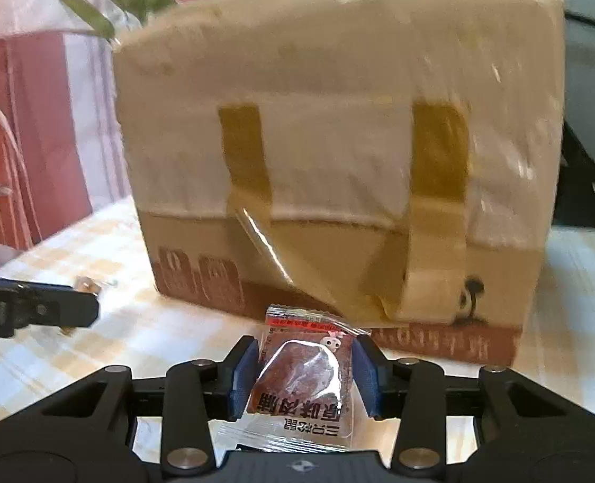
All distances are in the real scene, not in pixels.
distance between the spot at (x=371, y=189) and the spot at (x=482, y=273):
7.4 centimetres
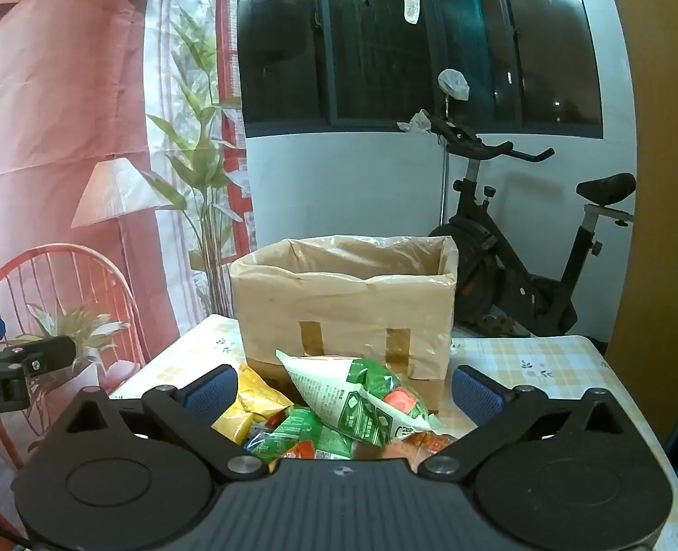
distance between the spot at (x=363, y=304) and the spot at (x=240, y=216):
69.4 centimetres
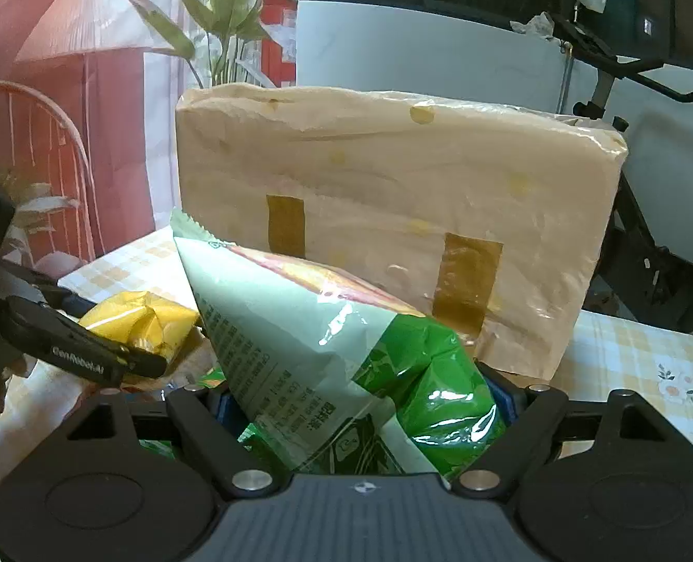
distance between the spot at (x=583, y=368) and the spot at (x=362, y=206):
27.5 centimetres
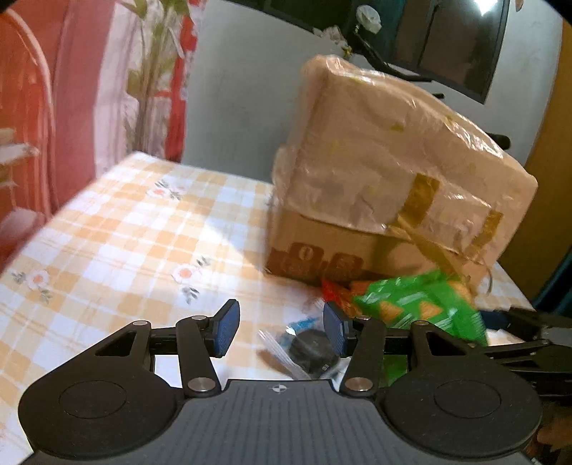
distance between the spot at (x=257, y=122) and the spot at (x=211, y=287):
119.1 centimetres
